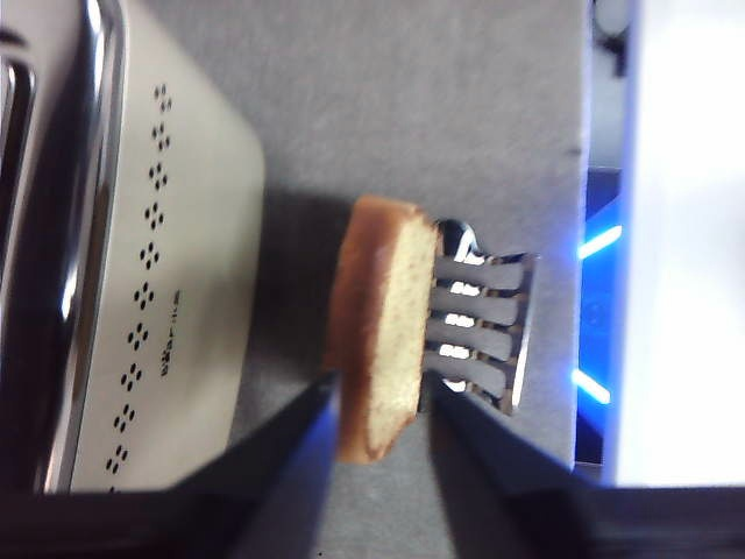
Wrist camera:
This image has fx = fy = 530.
jaw alignment to the bread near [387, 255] ... Right by 0.002 m, up by 0.016 m.
finger alignment to the toaster ... Left by 0.077 m, up by 0.046 m.
